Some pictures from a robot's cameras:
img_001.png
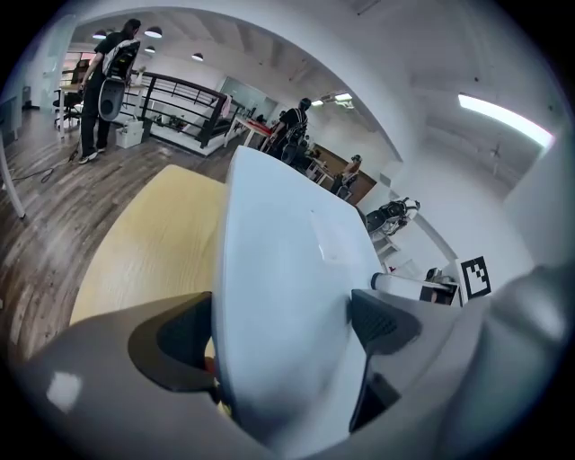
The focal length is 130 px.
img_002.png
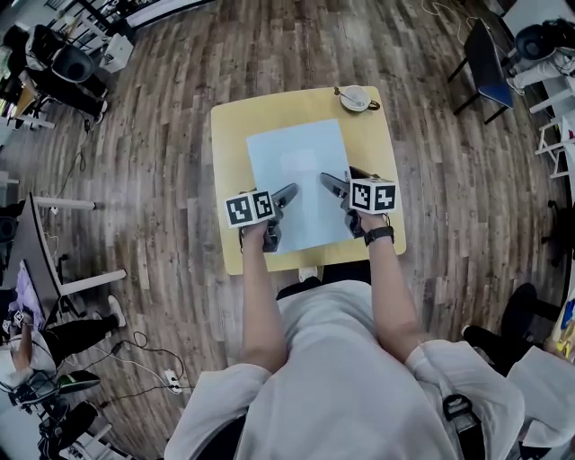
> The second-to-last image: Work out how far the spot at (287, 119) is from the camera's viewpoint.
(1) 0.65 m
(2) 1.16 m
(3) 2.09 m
3
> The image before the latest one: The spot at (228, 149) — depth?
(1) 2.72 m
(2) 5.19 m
1
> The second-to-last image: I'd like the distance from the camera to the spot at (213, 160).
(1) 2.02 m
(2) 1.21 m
1
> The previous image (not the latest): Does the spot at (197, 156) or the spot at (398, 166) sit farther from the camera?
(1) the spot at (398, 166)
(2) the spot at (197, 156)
1
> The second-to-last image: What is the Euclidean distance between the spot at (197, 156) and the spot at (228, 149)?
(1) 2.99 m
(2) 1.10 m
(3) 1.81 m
2
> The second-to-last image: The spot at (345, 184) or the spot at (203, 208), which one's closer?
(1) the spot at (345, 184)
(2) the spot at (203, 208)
2
